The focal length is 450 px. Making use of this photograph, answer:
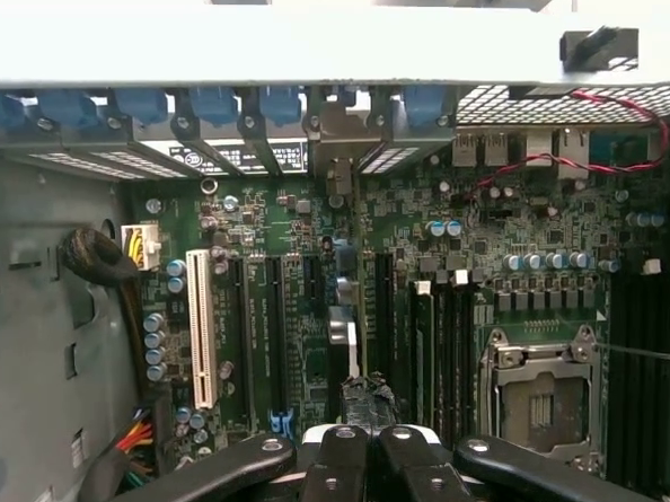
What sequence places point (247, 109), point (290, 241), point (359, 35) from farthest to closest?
1. point (290, 241)
2. point (247, 109)
3. point (359, 35)

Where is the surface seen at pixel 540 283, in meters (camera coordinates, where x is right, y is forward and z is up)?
(0.122, 0.259, -0.019)

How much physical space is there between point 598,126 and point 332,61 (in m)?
0.181

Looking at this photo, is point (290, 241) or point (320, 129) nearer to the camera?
point (320, 129)

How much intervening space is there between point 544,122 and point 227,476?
0.211 metres

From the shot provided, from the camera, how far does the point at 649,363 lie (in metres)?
0.263

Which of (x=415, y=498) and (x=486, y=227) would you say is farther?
(x=486, y=227)

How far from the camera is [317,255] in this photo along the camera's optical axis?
25.0cm

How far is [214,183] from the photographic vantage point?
24.6 centimetres

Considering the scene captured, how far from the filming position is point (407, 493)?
8.3cm

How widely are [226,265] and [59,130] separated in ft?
0.385

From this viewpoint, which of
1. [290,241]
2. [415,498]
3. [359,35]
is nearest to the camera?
[415,498]

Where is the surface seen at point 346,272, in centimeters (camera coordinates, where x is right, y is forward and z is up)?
(0.5, 19.8, -1.0)

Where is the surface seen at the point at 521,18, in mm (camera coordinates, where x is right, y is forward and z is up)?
(43, 101, 53)

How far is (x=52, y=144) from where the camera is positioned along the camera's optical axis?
13.8cm

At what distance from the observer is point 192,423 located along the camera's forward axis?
0.246 metres

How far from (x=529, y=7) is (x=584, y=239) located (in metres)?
0.134

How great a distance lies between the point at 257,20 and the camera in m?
0.098

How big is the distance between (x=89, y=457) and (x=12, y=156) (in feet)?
0.441

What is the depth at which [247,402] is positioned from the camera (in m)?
0.249

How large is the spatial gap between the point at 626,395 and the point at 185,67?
0.300 metres

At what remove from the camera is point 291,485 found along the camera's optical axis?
0.093 m

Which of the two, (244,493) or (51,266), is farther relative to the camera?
(51,266)
